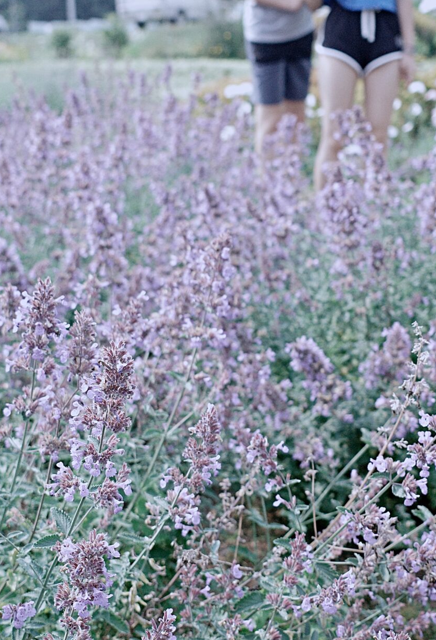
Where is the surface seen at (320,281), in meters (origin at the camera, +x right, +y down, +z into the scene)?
(0.32, -0.12, 3.17)

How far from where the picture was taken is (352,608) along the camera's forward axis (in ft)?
6.15

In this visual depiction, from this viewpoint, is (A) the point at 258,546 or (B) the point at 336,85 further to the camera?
(B) the point at 336,85

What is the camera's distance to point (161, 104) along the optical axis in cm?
587

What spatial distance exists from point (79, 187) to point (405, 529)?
1575mm

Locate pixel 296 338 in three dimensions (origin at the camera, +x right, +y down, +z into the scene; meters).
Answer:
(0.22, 0.05, 2.88)

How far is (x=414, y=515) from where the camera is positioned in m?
2.48

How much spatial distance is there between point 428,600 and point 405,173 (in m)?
2.60

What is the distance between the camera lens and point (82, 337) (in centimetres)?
194

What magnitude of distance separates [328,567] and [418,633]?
0.81 ft

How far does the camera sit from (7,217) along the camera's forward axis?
349 centimetres

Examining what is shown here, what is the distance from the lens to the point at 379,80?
452 centimetres

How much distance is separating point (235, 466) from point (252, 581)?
0.26 m

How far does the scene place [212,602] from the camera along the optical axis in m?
1.82

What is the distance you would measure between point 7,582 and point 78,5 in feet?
10.5

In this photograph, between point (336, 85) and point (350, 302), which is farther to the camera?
point (336, 85)

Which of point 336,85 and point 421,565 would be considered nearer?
point 421,565

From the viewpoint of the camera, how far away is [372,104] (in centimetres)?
455

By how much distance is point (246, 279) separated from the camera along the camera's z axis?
113 inches

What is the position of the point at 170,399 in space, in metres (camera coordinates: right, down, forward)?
(-0.10, 0.17, 2.23)

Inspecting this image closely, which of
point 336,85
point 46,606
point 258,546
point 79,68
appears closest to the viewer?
point 46,606

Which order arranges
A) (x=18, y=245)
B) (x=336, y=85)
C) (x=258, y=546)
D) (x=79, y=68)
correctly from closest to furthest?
(x=258, y=546) < (x=18, y=245) < (x=336, y=85) < (x=79, y=68)

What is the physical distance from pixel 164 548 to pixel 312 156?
4.75 meters
